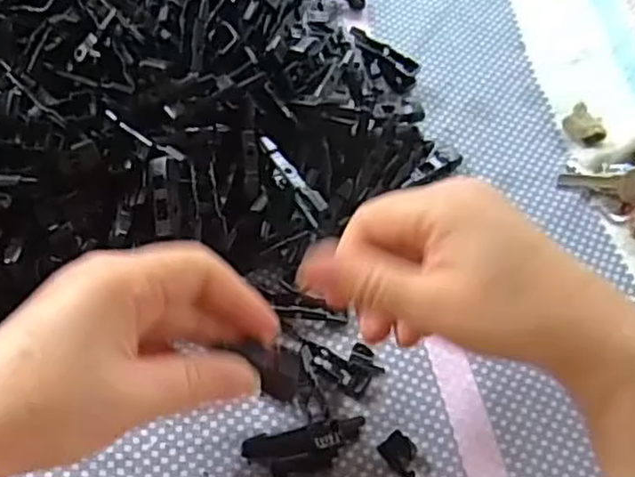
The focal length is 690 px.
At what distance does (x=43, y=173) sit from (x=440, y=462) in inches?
9.11

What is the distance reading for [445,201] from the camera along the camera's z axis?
0.863 ft

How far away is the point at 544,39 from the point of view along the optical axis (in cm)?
49.9

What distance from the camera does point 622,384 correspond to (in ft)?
0.805

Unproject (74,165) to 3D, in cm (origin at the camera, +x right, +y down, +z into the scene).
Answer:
(-12.0, -3.5, 33.4)

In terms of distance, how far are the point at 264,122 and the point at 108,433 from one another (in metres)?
0.200

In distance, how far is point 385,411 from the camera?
1.058 feet

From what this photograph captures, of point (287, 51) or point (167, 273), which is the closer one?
point (167, 273)

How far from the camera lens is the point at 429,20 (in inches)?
19.52

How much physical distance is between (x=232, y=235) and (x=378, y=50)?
17.0 cm

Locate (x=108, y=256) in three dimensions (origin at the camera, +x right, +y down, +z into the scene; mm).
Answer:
(-71, 6, 230)

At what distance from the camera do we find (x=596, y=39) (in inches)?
19.85

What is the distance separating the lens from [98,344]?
216 mm

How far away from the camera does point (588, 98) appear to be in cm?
46.6

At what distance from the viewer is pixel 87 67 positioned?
0.363 metres

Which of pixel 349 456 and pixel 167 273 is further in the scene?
pixel 349 456

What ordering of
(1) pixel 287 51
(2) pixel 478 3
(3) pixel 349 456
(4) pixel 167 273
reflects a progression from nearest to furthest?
(4) pixel 167 273, (3) pixel 349 456, (1) pixel 287 51, (2) pixel 478 3

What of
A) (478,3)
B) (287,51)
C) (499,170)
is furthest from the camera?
(478,3)

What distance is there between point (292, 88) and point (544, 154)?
6.34 inches

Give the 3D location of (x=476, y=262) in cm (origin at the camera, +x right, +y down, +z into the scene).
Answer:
(5.5, 0.9, 25.2)

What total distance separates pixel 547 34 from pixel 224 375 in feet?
1.213

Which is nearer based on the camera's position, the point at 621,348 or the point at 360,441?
the point at 621,348

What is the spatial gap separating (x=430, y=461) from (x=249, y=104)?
19.8cm
